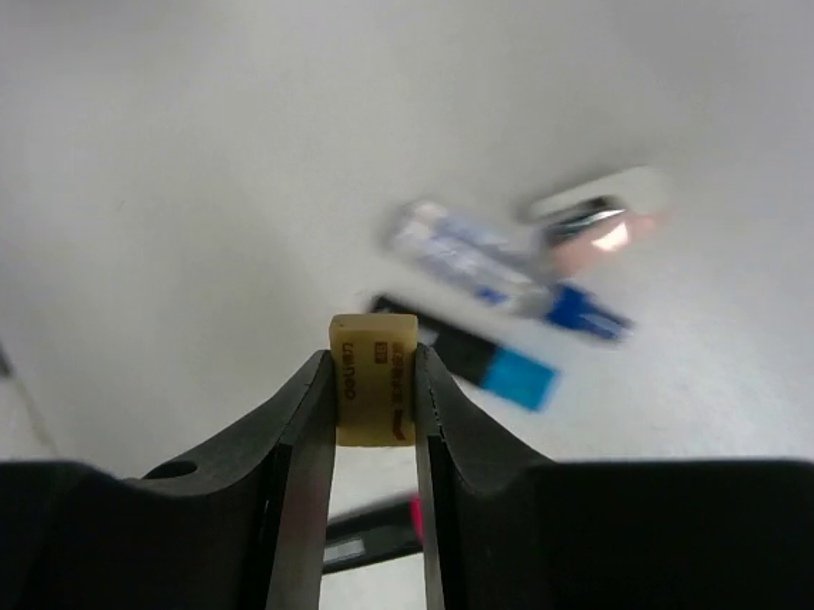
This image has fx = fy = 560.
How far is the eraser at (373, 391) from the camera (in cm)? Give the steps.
True size ≈ 3.2 cm
Endpoints: (373, 314), (373, 445)
Apparent size = 445 - 314 = 131 px
Depth = focal length × true size / apparent size = 560 × 3.2 / 131 = 13.7 cm
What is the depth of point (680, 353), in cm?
28.9
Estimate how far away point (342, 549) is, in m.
0.298
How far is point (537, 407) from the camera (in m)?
0.286
